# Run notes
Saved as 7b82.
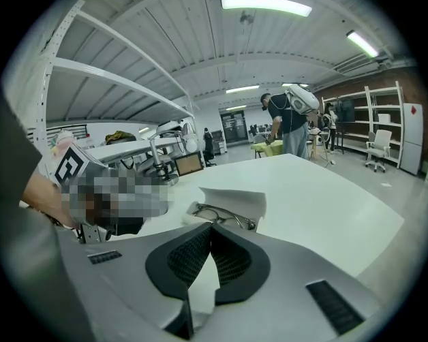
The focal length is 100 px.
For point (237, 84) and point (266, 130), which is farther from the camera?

point (266, 130)

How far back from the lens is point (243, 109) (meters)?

4.54 meters

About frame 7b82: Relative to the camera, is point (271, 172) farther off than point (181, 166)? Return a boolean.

false

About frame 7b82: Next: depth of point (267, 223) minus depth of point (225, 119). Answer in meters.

-4.38 meters

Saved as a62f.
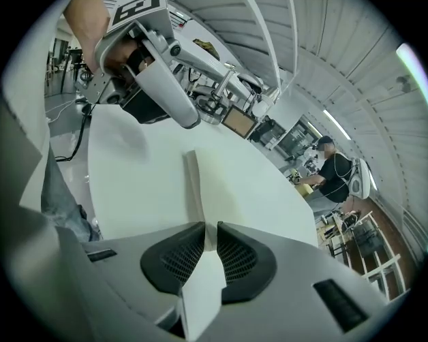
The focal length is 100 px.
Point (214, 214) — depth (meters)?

0.14 meters

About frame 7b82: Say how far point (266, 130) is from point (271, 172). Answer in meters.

5.35 meters

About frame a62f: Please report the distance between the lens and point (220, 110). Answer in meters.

0.99 meters

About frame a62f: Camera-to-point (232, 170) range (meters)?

0.25 meters

